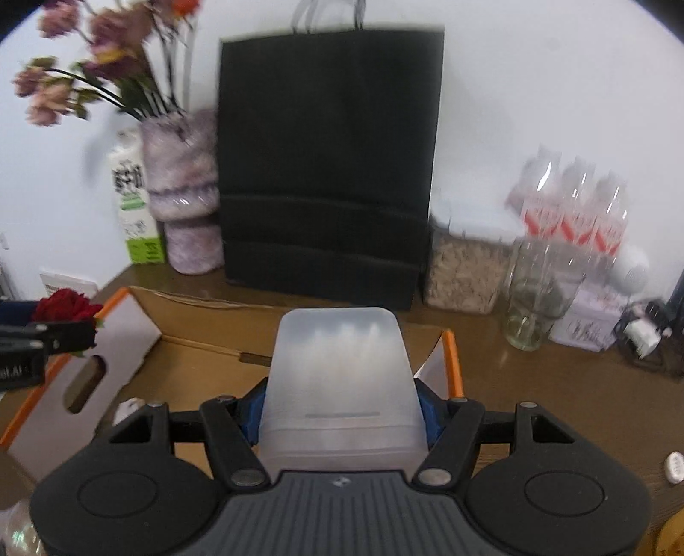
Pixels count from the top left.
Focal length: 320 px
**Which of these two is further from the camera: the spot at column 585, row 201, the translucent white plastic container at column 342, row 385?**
the spot at column 585, row 201

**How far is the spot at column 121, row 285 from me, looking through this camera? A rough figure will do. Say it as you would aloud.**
seventeen inches

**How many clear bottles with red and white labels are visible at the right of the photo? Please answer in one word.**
Three

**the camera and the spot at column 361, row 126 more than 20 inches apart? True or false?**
false

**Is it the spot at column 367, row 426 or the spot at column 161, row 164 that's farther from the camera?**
the spot at column 161, row 164

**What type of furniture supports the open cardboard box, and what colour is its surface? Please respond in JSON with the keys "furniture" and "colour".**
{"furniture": "table", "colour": "brown"}

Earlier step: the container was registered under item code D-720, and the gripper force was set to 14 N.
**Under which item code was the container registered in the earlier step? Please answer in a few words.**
Item code D-720

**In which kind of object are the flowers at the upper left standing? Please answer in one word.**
Vase

